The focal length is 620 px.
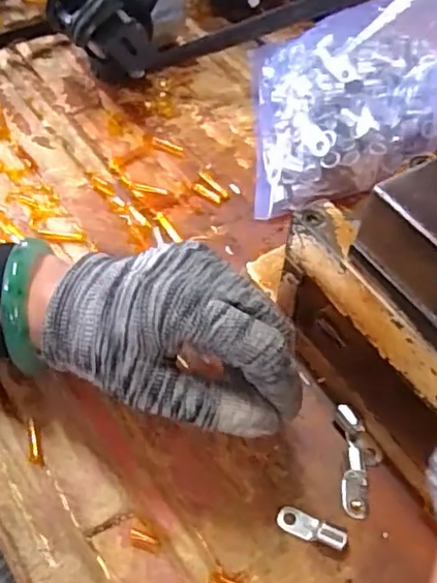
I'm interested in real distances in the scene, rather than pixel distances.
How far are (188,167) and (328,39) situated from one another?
5.05 inches

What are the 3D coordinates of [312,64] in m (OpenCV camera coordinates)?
(0.060, -0.148, 0.428)

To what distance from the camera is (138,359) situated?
0.821 ft

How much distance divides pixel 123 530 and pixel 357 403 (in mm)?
133

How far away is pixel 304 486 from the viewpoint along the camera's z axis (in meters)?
0.298

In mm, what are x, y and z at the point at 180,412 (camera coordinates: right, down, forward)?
(-17, 51, 253)

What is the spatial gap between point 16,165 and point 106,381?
237mm

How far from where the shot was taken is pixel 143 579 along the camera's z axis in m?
0.267

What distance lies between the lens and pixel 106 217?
1.343ft

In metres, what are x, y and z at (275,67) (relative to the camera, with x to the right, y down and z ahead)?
(0.037, -0.155, 0.451)

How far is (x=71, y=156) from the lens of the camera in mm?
448

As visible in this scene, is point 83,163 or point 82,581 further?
point 83,163

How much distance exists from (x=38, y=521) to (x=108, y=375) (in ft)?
0.283

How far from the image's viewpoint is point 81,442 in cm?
30.6

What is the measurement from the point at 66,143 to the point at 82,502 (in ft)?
0.901

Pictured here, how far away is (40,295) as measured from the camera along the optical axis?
0.280m

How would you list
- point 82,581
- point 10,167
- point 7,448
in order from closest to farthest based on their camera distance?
point 82,581
point 7,448
point 10,167

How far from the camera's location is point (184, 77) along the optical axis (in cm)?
51.1

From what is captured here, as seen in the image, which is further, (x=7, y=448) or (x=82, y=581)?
(x=7, y=448)

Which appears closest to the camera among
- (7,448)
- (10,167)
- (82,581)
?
(82,581)

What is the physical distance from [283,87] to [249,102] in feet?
0.201

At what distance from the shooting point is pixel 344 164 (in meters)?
0.406
